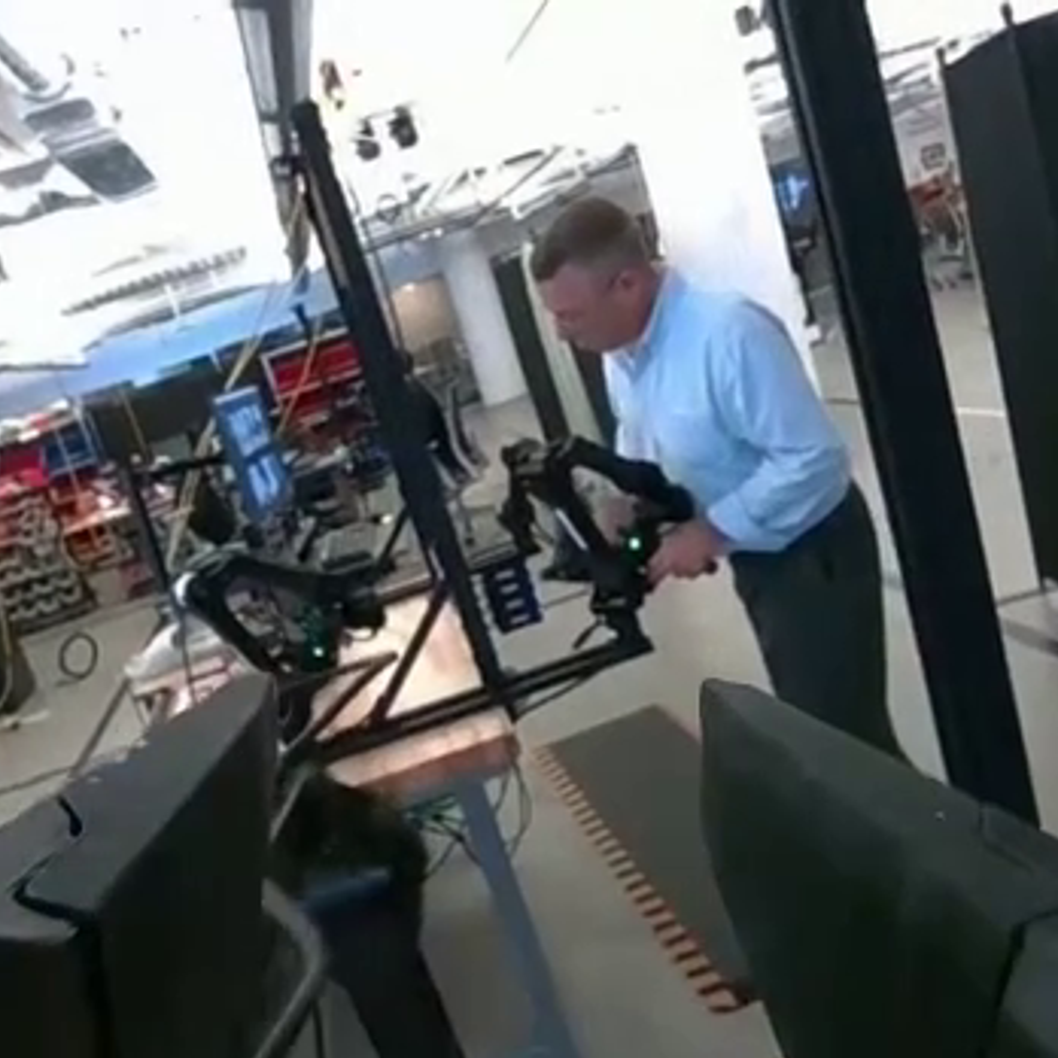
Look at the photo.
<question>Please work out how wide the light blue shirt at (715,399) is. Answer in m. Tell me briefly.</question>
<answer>The light blue shirt at (715,399) is roughly 0.29 m across.</answer>
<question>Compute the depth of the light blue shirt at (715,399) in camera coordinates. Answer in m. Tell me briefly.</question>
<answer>The distance between the lens and the light blue shirt at (715,399) is 1.66 m.</answer>
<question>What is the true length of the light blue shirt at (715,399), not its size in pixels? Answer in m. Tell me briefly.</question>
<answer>The longest side of the light blue shirt at (715,399) is approximately 0.44 m.</answer>
